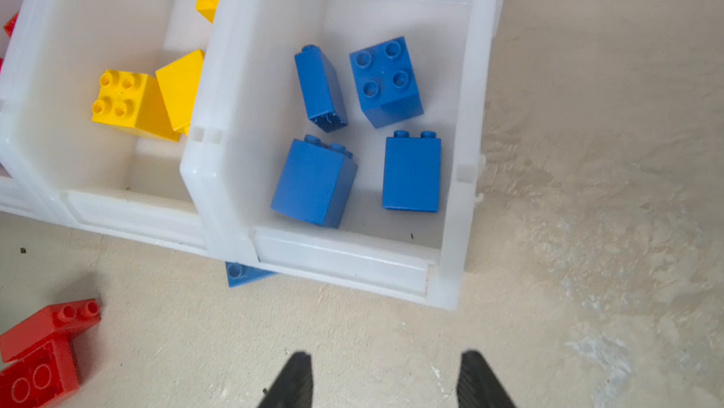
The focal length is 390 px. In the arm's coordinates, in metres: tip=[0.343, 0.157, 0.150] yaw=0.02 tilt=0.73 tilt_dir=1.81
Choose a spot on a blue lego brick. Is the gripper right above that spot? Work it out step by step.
Blue lego brick: pixel (320, 169)
Where the gripper would land: (428, 310)
Error right in the image ≈ -0.054 m
Error up in the image ≈ 0.071 m
Image right, in the arm's axes = (cos(yaw), sin(yaw)) = (cos(0.02), sin(0.02)) = (1.000, 0.020)
Image up, in the arm's axes = (-sin(yaw), cos(yaw)) = (-0.020, 1.000)
Move = error right × image right + error up × image up = -0.054 × (1.000, 0.020) + 0.071 × (-0.020, 1.000) = (-0.055, 0.070) m
Target = tip + move = (0.343, 0.157) + (-0.055, 0.070) = (0.288, 0.227) m
Distance to move = √((-0.055)² + 0.070²) = 0.089 m
Lined up (within 0.02 m)? 0.089 ≥ 0.02, so no
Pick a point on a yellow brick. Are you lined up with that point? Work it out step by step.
Yellow brick: pixel (127, 106)
Where the gripper would land: (428, 310)
Error right in the image ≈ -0.171 m
Error up in the image ≈ 0.109 m
Image right, in the arm's axes = (cos(yaw), sin(yaw)) = (cos(0.02), sin(0.02)) = (1.000, 0.020)
Image up, in the arm's axes = (-sin(yaw), cos(yaw)) = (-0.020, 1.000)
Move = error right × image right + error up × image up = -0.171 × (1.000, 0.020) + 0.109 × (-0.020, 1.000) = (-0.173, 0.106) m
Target = tip + move = (0.343, 0.157) + (-0.173, 0.106) = (0.170, 0.263) m
Distance to move = √((-0.173)² + 0.106²) = 0.203 m
Lined up (within 0.02 m)? 0.203 ≥ 0.02, so no
